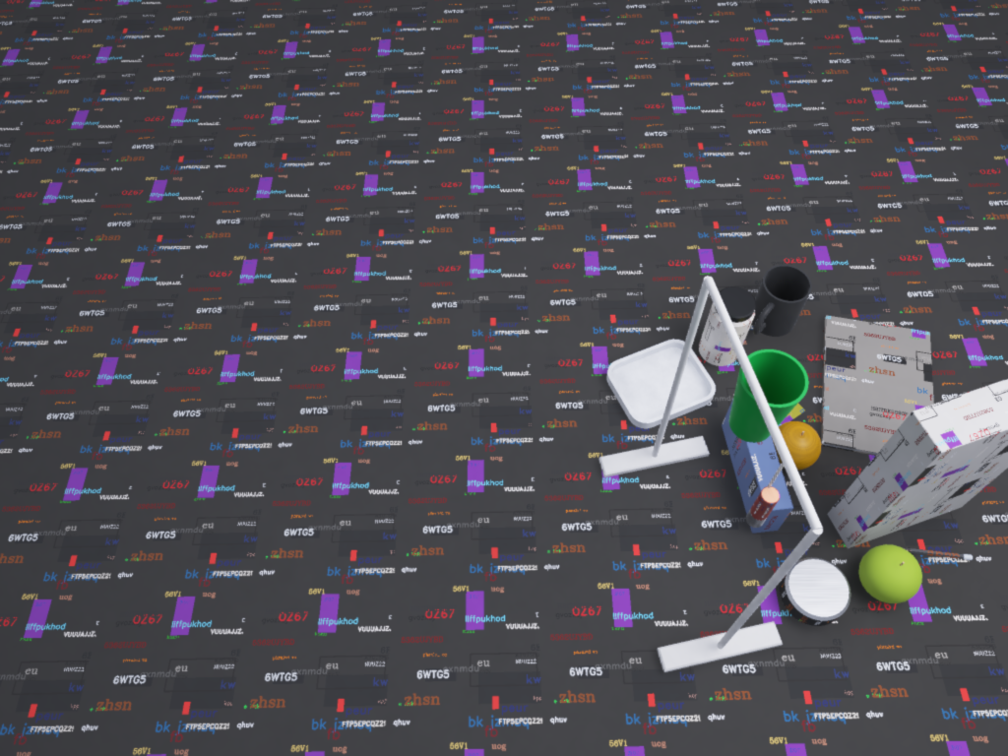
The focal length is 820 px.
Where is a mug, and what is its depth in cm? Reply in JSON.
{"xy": [776, 310], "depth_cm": 128.1}
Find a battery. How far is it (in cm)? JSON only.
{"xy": [762, 507], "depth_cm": 81.1}
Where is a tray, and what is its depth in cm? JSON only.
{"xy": [653, 383], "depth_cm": 129.1}
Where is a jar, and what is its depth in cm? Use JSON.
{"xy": [715, 333], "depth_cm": 124.2}
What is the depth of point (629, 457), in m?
1.22
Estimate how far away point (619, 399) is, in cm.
127.0
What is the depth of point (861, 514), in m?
1.08
